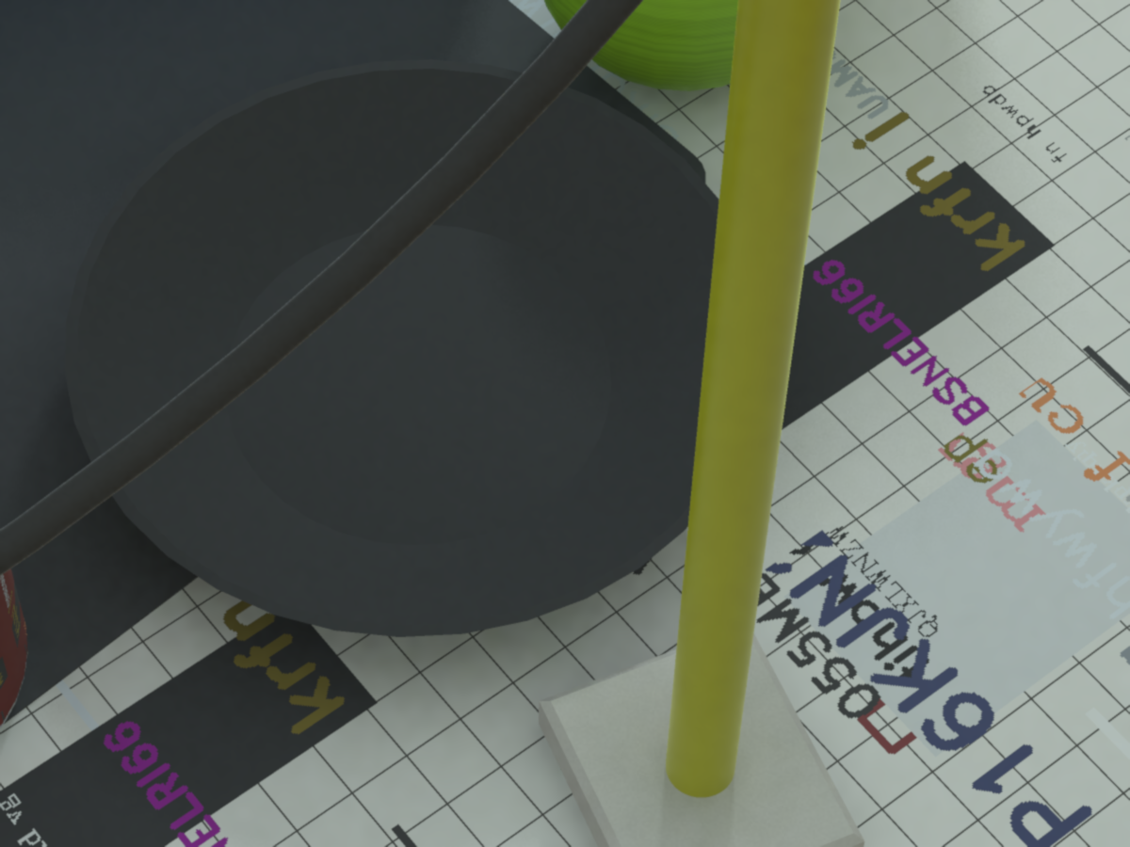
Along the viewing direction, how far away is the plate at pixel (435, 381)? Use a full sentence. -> From the lens, the plate at pixel (435, 381) is about 764 mm away.
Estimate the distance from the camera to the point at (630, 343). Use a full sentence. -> From the lens, the point at (630, 343) is about 767 mm away.
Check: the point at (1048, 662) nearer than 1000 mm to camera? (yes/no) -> Yes.
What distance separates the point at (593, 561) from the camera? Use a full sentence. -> Seen from the camera, the point at (593, 561) lies at a depth of 717 mm.
